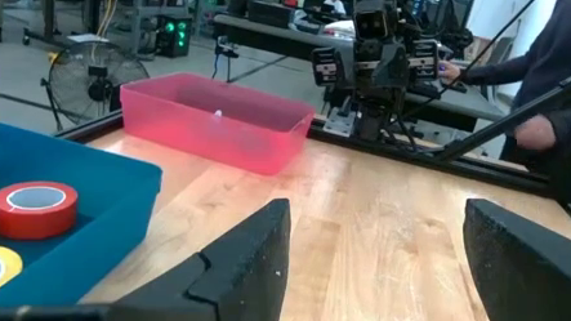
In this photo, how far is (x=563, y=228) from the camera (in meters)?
0.59

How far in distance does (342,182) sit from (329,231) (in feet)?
0.47

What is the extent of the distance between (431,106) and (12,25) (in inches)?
203.36

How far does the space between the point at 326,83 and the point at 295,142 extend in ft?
0.33

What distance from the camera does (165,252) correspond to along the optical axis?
1.298ft

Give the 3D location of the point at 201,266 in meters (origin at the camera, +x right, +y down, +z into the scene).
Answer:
(-0.014, 0.018, 0.073)

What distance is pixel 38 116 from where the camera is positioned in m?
2.83

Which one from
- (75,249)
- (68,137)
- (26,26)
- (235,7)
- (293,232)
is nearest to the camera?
(75,249)

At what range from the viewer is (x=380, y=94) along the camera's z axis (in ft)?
2.34

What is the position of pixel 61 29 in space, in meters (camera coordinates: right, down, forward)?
(-2.314, -1.375, 4.542)

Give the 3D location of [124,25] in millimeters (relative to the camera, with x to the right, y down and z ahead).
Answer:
(-1709, -1456, 4608)

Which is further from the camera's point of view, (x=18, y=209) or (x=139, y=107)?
(x=139, y=107)

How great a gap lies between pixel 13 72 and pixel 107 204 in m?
3.79

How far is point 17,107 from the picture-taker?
290.4cm

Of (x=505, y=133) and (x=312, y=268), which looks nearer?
(x=312, y=268)

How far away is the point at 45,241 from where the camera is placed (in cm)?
38.0

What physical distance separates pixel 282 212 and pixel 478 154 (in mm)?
802

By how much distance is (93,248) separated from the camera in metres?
0.31

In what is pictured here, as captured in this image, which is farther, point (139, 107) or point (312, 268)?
point (139, 107)

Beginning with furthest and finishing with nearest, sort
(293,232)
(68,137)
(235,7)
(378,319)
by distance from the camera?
(235,7) → (68,137) → (293,232) → (378,319)

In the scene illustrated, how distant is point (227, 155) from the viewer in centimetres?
59.0

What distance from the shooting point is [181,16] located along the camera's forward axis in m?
4.78

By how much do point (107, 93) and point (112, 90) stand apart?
0.03 m
